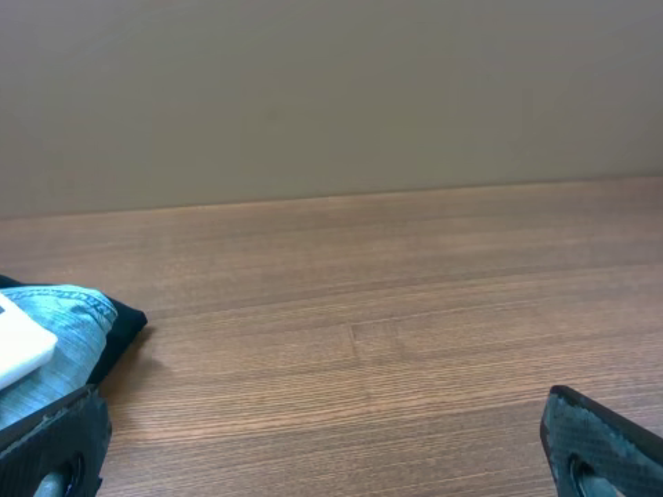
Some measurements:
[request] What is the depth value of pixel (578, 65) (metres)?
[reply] ~0.581m
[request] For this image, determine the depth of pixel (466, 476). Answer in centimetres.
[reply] ~26.4cm
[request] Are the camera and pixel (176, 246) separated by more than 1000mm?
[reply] nope
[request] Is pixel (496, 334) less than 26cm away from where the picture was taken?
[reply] nope
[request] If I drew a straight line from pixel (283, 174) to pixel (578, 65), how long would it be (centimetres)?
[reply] ~40.9cm
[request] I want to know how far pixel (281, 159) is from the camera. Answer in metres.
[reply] ~0.580m
